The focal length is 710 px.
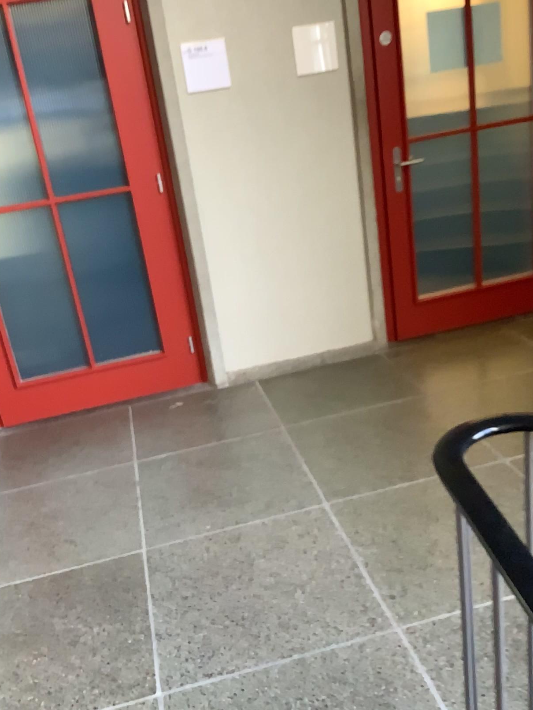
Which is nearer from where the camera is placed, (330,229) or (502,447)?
(502,447)

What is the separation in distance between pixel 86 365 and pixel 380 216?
174 centimetres

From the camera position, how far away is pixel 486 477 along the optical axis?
8.55 feet

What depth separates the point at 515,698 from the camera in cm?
165

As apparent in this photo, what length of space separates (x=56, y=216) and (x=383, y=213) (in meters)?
1.68

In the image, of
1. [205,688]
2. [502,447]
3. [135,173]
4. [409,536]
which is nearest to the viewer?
[205,688]

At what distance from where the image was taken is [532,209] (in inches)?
158

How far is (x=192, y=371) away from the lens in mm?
3878

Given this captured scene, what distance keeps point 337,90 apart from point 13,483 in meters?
2.42

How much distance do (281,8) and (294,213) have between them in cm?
96

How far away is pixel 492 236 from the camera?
13.2ft

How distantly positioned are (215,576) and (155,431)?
119cm

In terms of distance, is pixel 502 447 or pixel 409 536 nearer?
pixel 409 536

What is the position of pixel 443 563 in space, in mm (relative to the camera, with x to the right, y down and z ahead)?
(560, 661, 2278)

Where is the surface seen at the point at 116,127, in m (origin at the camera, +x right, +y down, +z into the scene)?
(-0.72, -1.09, 3.39)

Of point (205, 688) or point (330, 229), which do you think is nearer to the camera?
point (205, 688)

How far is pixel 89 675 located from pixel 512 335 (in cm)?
291

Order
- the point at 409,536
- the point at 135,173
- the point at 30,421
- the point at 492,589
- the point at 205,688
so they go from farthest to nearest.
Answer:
the point at 30,421 → the point at 135,173 → the point at 409,536 → the point at 205,688 → the point at 492,589

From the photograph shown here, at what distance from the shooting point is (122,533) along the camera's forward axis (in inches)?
105

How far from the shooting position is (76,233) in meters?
3.52

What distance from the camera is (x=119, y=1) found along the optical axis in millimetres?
3192

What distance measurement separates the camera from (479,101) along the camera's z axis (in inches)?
148

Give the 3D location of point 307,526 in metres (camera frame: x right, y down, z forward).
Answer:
(0.15, 0.62, 2.56)
